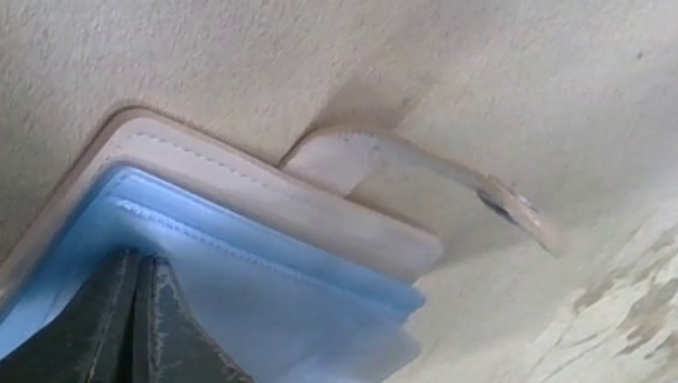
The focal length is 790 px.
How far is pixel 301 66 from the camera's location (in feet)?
0.471

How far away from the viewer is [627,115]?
0.715 feet

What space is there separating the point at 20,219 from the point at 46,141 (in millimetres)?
17

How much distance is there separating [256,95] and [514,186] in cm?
9.2

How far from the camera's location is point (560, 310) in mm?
283

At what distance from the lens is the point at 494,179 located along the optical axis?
204 millimetres

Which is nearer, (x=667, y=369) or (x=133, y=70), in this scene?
(x=133, y=70)

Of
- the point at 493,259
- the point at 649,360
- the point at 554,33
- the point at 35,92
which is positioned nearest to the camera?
the point at 35,92

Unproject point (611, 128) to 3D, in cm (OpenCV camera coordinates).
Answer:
(6.8, -1.7, 21.7)

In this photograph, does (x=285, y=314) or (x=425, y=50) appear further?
(x=285, y=314)

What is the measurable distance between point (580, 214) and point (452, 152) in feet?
0.231

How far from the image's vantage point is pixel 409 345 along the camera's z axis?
9.40 inches

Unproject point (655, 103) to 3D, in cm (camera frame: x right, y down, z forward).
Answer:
(8.0, -2.3, 22.1)

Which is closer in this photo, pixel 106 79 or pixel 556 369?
pixel 106 79

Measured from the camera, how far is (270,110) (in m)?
0.146

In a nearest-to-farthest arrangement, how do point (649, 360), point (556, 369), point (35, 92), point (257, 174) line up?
point (35, 92), point (257, 174), point (556, 369), point (649, 360)

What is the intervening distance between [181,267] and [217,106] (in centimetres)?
3.5

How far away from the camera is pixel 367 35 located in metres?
0.148

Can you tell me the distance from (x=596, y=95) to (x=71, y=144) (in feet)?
0.433

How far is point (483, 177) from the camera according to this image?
20.0 cm

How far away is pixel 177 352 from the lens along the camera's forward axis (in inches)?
3.63

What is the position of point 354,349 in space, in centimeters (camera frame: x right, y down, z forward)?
(0.3, 4.2, 21.6)

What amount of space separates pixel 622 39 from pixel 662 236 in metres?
0.110
